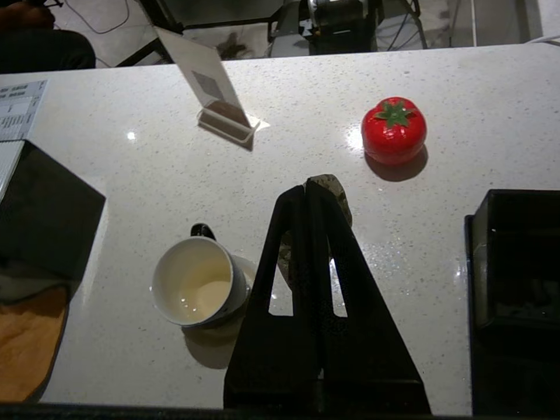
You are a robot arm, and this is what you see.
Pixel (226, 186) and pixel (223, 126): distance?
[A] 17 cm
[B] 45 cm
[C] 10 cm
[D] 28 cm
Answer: C
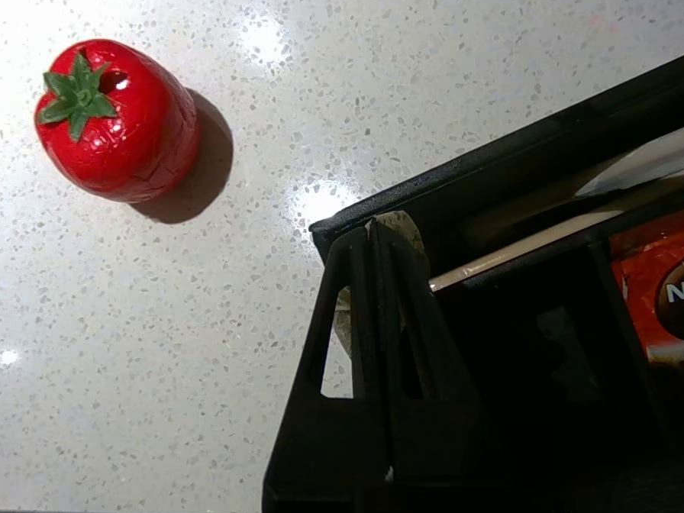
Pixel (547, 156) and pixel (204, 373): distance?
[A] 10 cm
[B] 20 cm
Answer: B
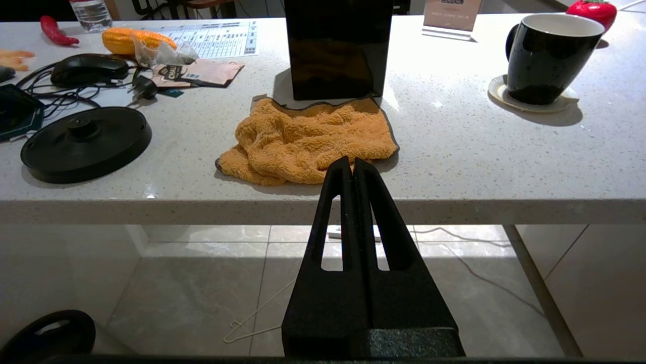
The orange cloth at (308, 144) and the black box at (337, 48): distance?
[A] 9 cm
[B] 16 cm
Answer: B
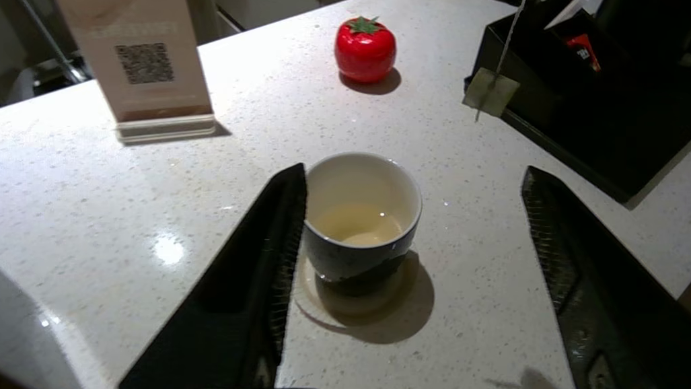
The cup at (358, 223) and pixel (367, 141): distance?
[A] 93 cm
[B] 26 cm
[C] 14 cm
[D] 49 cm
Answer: C
